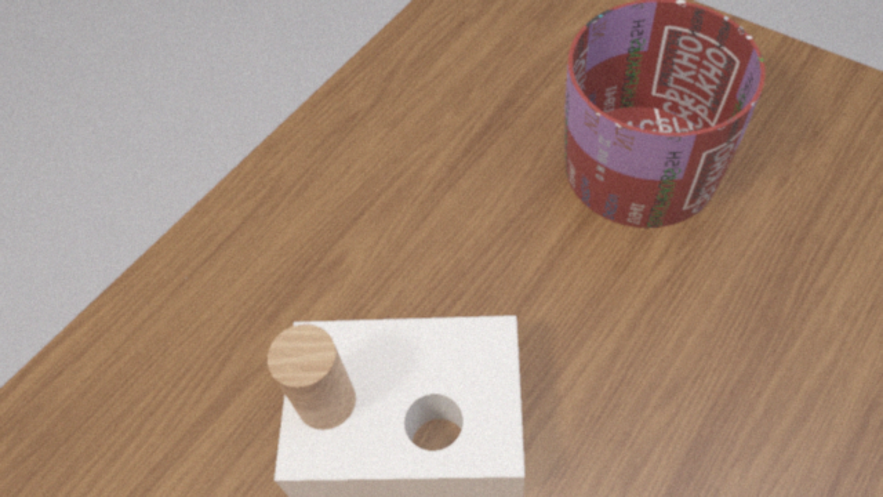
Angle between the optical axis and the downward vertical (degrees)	33 degrees
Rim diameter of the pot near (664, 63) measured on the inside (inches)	3.8 inches
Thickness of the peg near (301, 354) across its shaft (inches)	1.2 inches
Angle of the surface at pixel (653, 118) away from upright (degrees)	90 degrees
